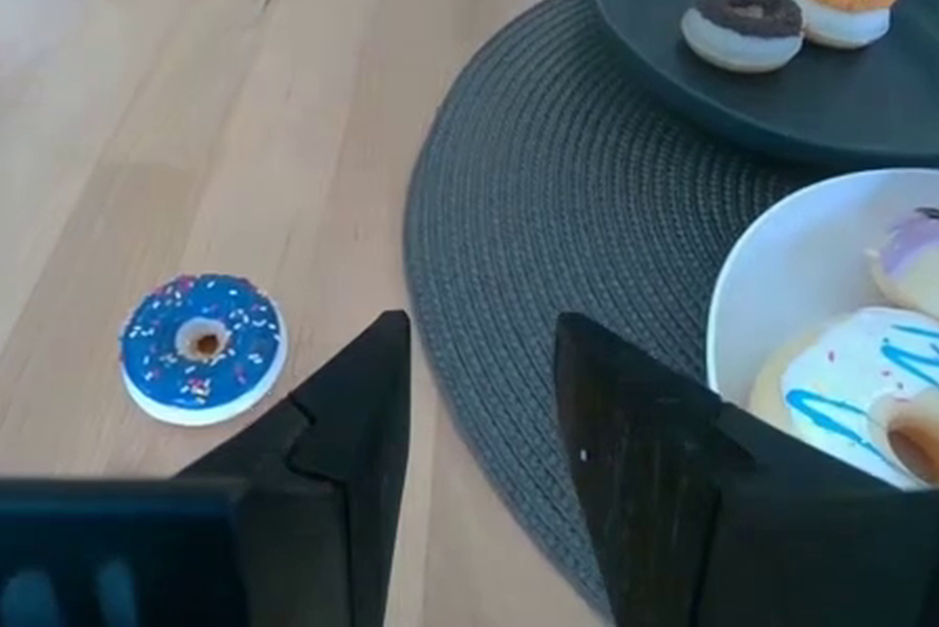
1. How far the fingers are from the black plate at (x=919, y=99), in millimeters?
~278 millimeters.
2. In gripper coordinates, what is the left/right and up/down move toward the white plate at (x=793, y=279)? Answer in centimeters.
Right by 11.6 centimeters and down by 3.4 centimeters.
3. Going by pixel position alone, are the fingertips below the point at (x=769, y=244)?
Yes.
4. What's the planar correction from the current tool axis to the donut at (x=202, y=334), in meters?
Left by 0.075 meters and down by 0.039 meters.
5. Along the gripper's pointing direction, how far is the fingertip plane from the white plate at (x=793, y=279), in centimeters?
~11.6 centimeters.
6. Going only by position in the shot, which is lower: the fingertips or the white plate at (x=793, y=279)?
The fingertips.
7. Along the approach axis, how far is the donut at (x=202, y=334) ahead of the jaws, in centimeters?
~8.6 centimeters.
